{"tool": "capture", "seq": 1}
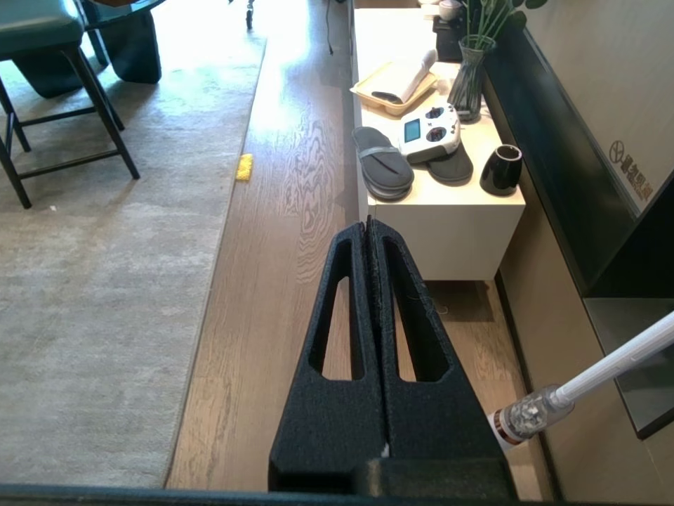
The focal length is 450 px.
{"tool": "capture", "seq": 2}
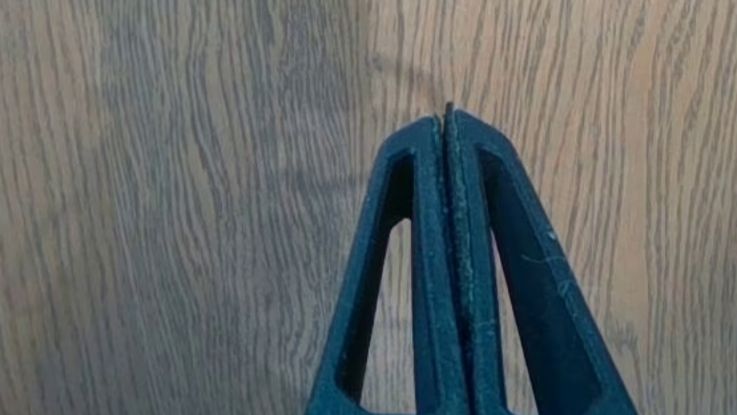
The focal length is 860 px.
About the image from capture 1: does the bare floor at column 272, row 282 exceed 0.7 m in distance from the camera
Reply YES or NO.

YES.

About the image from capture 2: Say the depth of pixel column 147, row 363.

I'd estimate 0.49 m.

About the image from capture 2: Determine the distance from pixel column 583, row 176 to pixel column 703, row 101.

~0.07 m

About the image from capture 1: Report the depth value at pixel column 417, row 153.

It's about 1.15 m away.

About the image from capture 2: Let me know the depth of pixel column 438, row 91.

Approximately 0.43 m.

